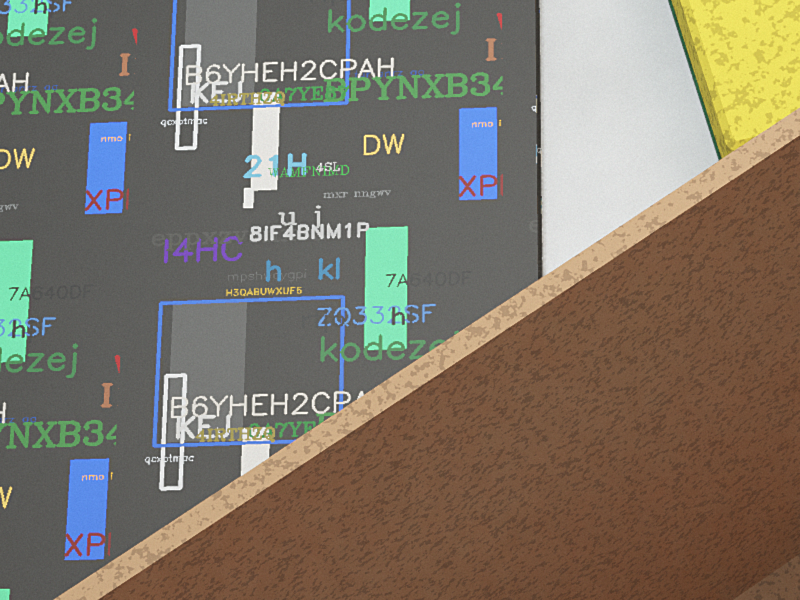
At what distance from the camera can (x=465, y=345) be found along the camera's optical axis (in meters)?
0.683

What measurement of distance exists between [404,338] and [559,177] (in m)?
0.076

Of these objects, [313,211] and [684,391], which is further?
[313,211]

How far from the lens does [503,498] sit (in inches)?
29.38

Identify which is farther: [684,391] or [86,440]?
[86,440]

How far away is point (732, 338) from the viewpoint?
2.480 feet

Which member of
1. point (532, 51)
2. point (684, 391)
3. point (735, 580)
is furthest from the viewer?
point (532, 51)

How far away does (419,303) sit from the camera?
2.985 feet

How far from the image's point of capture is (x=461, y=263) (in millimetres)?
914

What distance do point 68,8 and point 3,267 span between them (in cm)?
8.2

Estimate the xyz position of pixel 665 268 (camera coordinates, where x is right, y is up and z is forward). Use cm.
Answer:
(5.4, 0.6, 70.7)

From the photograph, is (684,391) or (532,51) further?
(532,51)

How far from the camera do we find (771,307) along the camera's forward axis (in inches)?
29.76

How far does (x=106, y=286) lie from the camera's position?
0.921 m

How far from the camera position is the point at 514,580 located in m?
0.786

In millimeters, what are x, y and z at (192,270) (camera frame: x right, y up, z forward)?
(-55, 8, 921)

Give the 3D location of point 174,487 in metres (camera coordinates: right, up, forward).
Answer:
(-0.058, -0.048, 0.892)

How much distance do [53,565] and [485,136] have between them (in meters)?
0.165

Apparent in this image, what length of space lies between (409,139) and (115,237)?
0.274 feet

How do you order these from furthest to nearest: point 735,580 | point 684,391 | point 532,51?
point 532,51
point 735,580
point 684,391

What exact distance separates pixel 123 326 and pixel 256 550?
23.2 centimetres

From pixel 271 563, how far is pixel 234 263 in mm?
230

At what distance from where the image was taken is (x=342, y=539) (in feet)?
2.336
